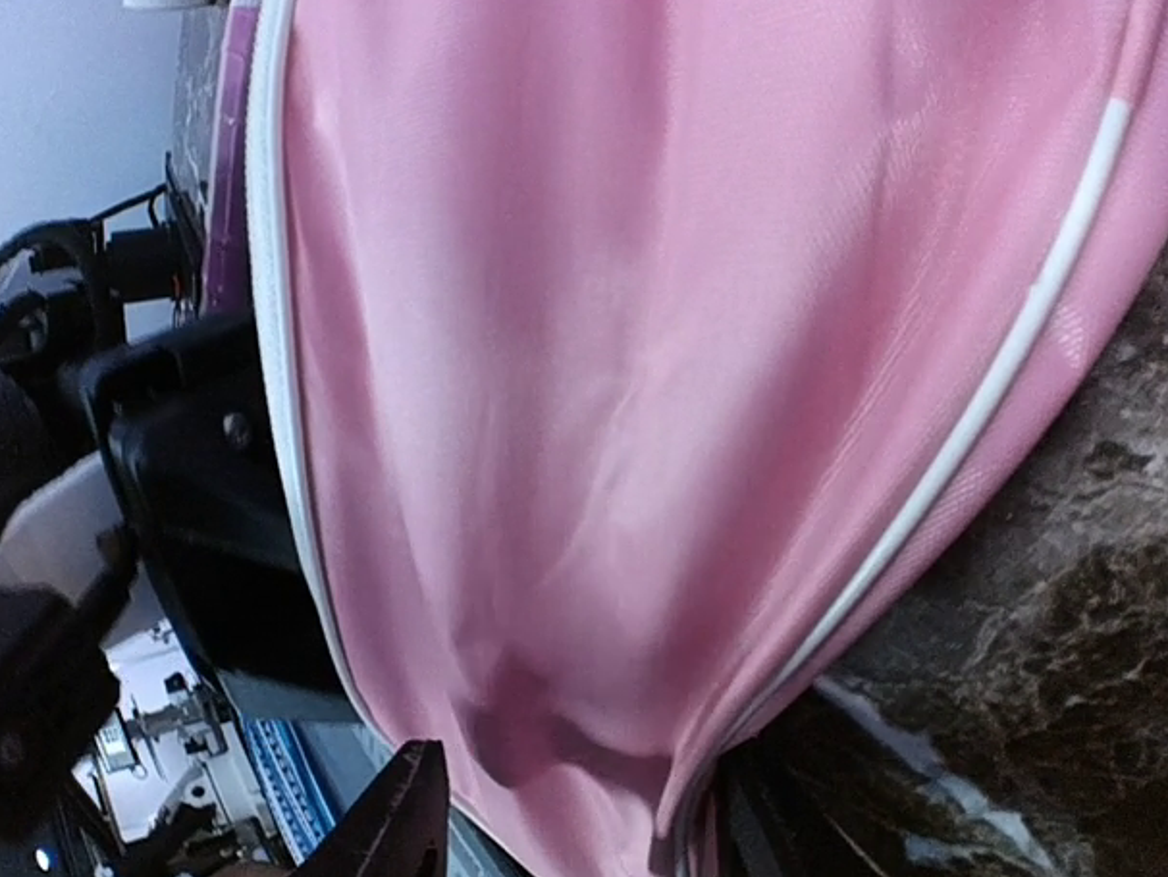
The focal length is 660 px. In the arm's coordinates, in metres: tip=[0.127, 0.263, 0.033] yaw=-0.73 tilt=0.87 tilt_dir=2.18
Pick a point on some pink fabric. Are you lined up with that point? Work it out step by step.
Pink fabric: at (667, 257)
Going straight down, the gripper lands at: (607, 757)
Gap right in the image: about 0.006 m
Gap up in the image: about 0.075 m
Image right, in the arm's axes = (cos(yaw), sin(yaw)) = (cos(-0.73), sin(-0.73)) = (0.745, -0.667)
Image up, in the arm's axes = (-sin(yaw), cos(yaw)) = (0.667, 0.745)
Move = gap right * image right + gap up * image up = 0.006 * (0.745, -0.667) + 0.075 * (0.667, 0.745) = (0.054, 0.052) m
Goal = tip + move = (0.127, 0.263) + (0.054, 0.052) = (0.181, 0.315) m
Distance to move = sqrt(0.054^2 + 0.052^2) = 0.075 m
Lined up (within 0.02 m)? 0.075 >= 0.02, so no
